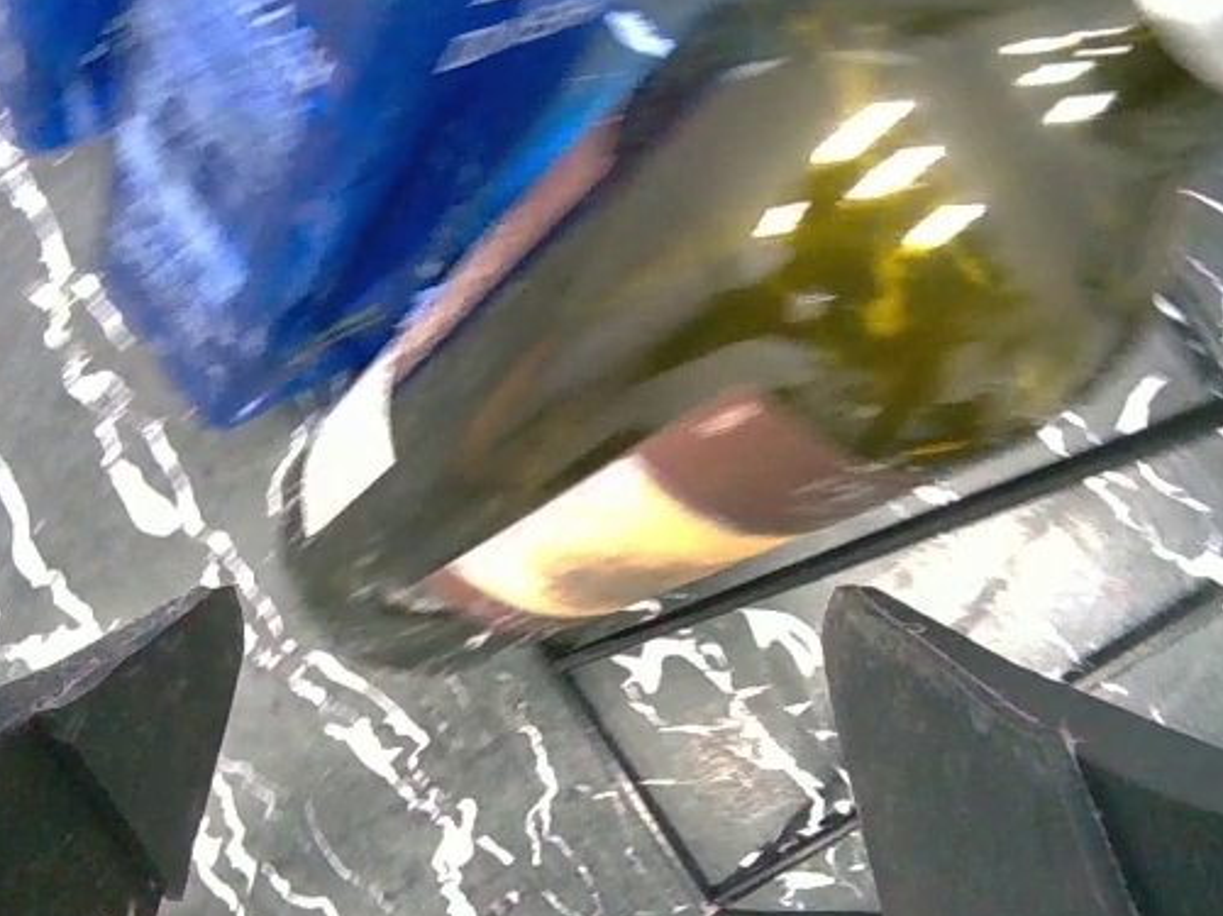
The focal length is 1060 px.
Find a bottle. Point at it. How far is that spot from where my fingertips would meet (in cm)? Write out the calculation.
Where the fingertips would meet: pixel (487, 595), depth ≈ 14.9 cm
Bottle: pixel (826, 274), depth ≈ 12.4 cm
Ahead = object depth - fingertip depth = 12.4 - 14.9 = -2.5 cm
Right of the fingertips ≈ 4.1 cm
Down from the fingertips ≈ -4.0 cm
Straight-line distance = √(ahead² + right² + down²) = √((-2.5)² + 4.1² + (-4.0)²) = 6.2 cm
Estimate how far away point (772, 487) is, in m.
0.14
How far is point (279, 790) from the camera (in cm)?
32.3
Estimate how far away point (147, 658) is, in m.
0.11
